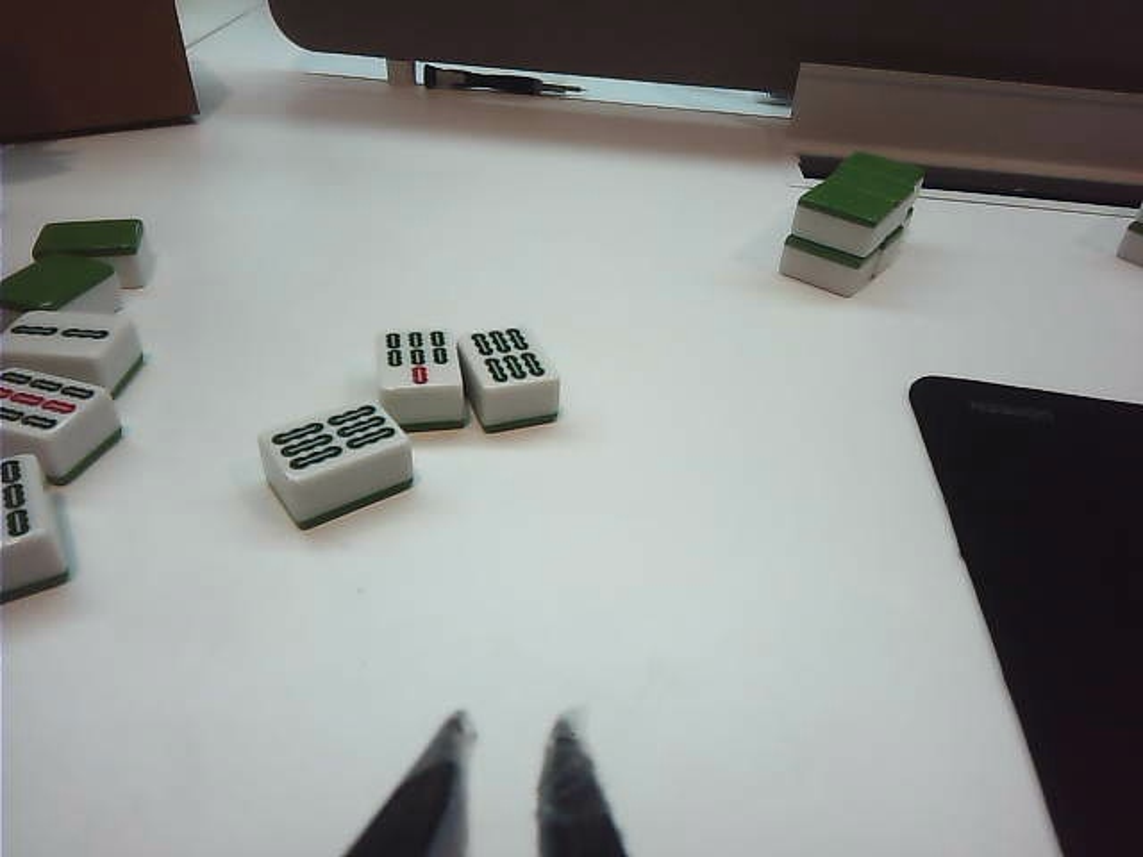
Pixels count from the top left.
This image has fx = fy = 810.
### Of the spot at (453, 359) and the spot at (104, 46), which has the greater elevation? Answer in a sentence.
It's the spot at (104, 46).

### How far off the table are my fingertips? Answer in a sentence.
The drop is 11.4 cm.

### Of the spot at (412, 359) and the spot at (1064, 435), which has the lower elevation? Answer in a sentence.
The spot at (1064, 435) is lower.

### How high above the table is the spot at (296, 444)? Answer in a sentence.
It's 2.3 cm up.

